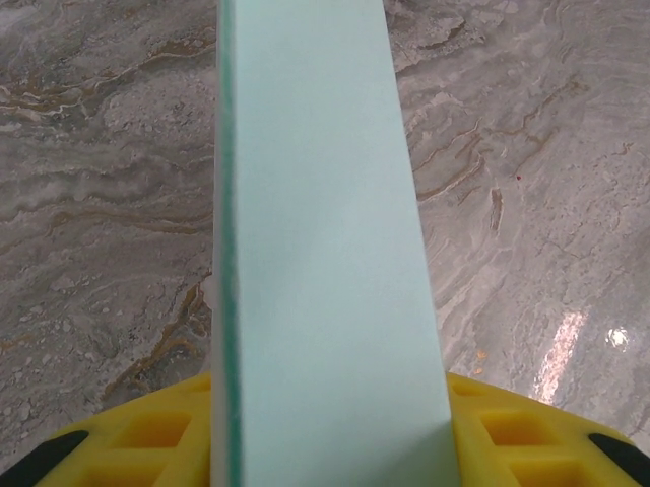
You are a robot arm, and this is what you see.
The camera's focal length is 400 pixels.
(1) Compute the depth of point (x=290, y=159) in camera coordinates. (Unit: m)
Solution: 0.076
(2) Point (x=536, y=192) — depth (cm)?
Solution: 21.7
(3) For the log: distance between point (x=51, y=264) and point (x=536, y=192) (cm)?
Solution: 25.4
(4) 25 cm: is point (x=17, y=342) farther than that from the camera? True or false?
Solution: False.
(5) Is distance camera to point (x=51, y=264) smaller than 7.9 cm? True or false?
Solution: False.
